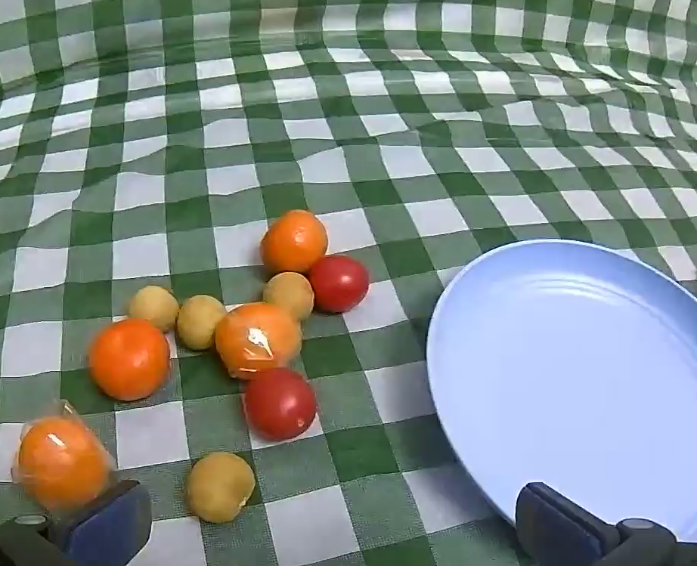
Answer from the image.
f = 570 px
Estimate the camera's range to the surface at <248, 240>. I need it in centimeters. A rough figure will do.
33
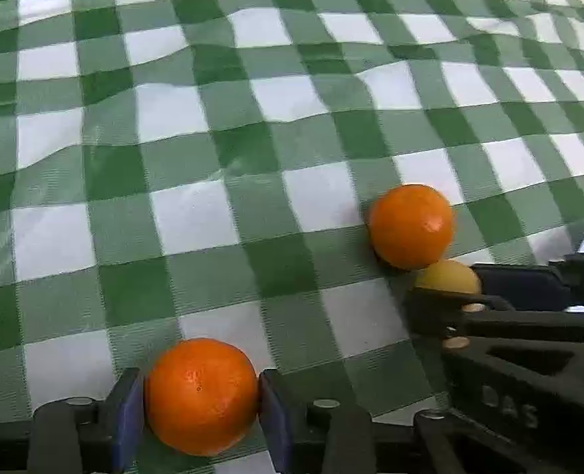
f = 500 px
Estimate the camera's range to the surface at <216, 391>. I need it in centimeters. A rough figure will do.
14
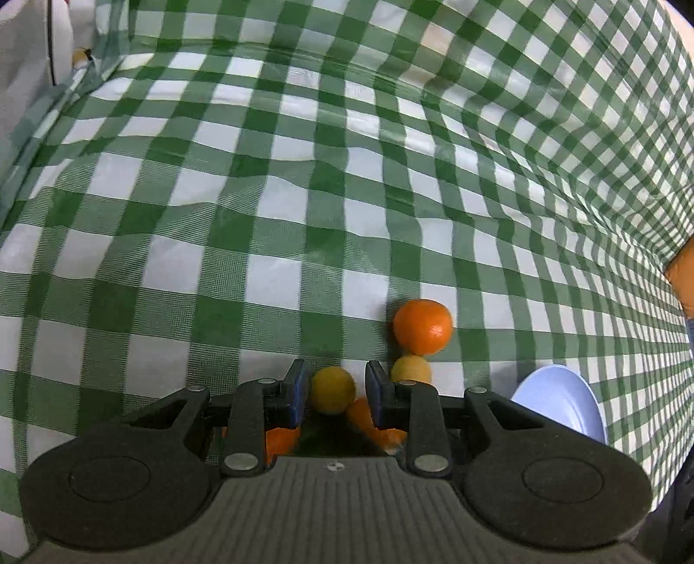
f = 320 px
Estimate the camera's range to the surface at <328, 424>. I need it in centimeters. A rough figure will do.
17
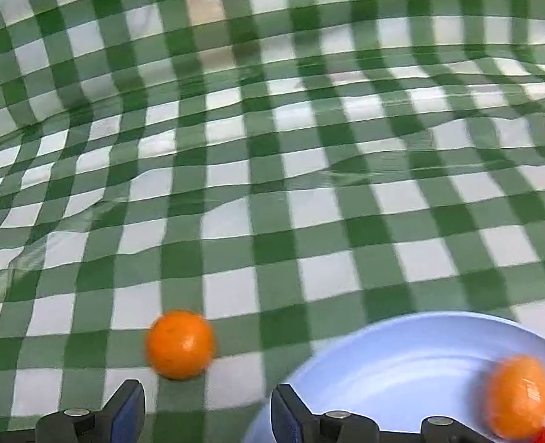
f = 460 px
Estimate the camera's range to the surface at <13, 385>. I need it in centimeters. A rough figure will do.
24
